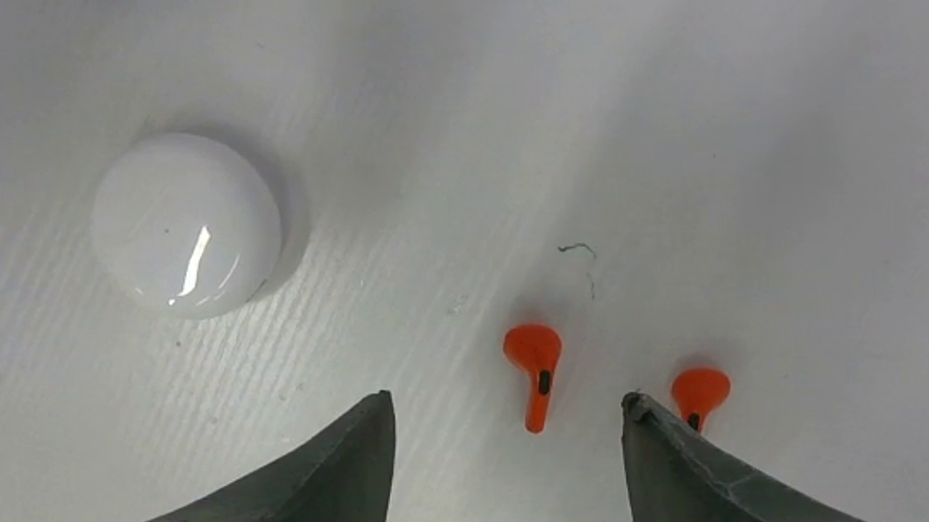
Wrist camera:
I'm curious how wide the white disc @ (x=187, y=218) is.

Close to 4.6 cm.

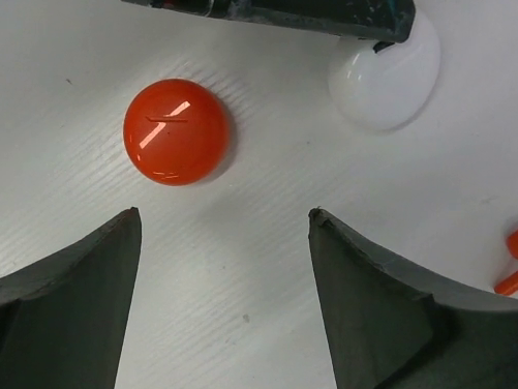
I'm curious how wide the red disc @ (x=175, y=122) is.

Close to 4.8 cm.

